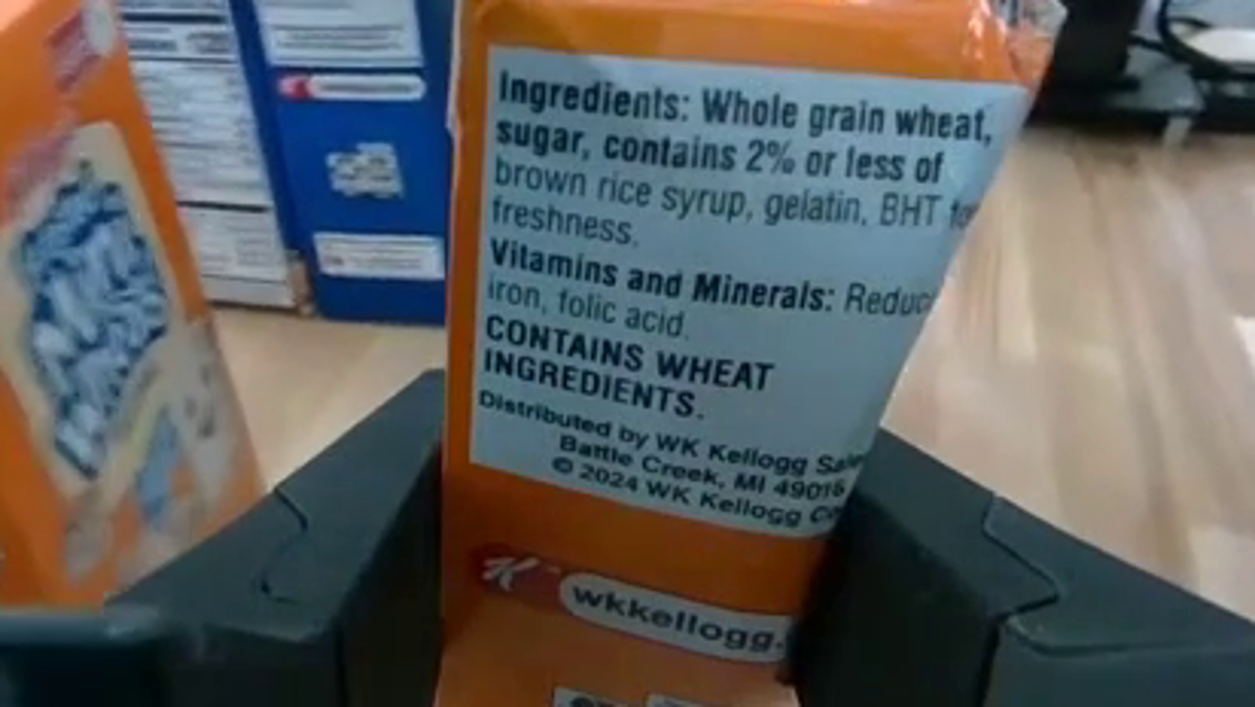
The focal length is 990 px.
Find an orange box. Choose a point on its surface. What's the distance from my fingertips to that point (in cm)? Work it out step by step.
Where the fingertips would meet: at (615, 417), depth ≈ 11.0 cm
Orange box: at (717, 269), depth ≈ 6.7 cm
Forward = object depth - fingertip depth = 6.7 - 11.0 = -4.3 cm
Right of the fingertips ≈ 0.3 cm
Down from the fingertips ≈ -1.7 cm
Distance = sqrt(forward^2 + right^2 + down^2) = sqrt((-4.3)^2 + 0.3^2 + (-1.7)^2) = 4.6 cm
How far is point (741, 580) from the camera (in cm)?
8.1
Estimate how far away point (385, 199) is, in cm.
23.9
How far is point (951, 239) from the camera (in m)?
0.066
